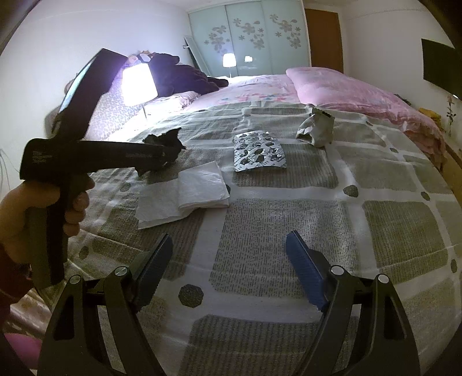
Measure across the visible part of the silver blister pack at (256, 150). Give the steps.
Actual size ≈ 5.7 cm
Endpoints: (233, 152), (282, 148)
Apparent size = √((282 − 233)² + (152 − 148)²) = 49 px
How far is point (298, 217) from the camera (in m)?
0.133
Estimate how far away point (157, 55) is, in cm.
115.7
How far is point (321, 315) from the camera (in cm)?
7.6
